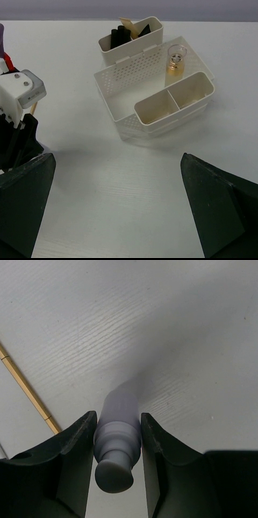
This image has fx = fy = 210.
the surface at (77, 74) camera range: 542 mm
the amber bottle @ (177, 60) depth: 406 mm
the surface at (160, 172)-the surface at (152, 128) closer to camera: The surface at (152, 128)
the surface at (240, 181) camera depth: 94 mm
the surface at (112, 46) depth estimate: 419 mm
